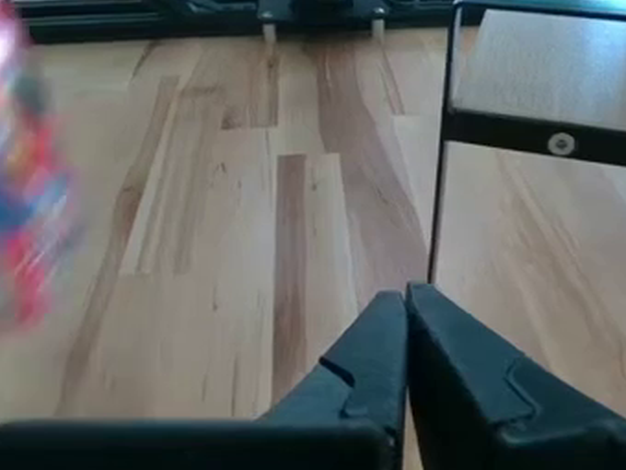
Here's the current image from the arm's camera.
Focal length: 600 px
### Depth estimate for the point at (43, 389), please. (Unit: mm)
I'd estimate 286 millimetres.

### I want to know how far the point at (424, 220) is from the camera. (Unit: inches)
Looks like 14.4 inches.

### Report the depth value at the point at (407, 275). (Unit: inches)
It's roughly 13.0 inches from the lens.

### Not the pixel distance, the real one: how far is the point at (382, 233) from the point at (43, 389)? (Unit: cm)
Looks like 19.4 centimetres.

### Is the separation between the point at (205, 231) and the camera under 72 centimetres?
yes

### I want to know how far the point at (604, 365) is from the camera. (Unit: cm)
Roughly 27.8 centimetres.

